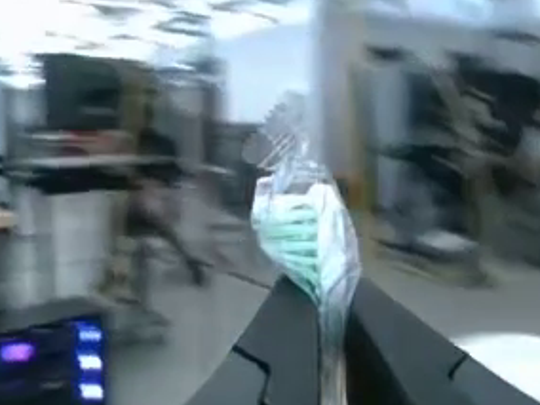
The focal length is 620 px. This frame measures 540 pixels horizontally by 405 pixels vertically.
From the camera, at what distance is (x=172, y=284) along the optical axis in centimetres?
429.5

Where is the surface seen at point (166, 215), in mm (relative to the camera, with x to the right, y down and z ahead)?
(-599, 77, 3585)

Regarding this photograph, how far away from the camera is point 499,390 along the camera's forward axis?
0.067 meters

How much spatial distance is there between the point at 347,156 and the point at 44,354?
133.61 inches

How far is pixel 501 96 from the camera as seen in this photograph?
4695mm

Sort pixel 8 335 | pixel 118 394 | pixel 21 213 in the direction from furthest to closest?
pixel 21 213, pixel 118 394, pixel 8 335

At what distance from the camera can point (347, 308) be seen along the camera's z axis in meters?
0.093

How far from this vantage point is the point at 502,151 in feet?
15.103

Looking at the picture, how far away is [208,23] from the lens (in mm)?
4720

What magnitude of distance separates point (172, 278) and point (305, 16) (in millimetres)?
2311

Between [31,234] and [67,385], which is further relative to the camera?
[31,234]

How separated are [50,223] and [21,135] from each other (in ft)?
1.445

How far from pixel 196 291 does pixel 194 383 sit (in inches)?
55.44

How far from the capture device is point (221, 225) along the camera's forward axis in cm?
500.0

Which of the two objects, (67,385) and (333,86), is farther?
(333,86)

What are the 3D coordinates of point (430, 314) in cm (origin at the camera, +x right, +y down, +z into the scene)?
(92.8, 64.7, 355.6)

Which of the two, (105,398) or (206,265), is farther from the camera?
(206,265)

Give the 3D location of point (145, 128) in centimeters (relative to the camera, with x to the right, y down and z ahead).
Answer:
(-61.7, -36.8, 306.2)

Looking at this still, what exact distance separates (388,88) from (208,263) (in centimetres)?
202.8

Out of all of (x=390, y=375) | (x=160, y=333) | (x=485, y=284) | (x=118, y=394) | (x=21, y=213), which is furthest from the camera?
(x=485, y=284)

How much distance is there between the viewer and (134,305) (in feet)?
11.229

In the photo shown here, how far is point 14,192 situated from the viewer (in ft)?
9.472

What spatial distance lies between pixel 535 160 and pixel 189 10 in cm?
283.0
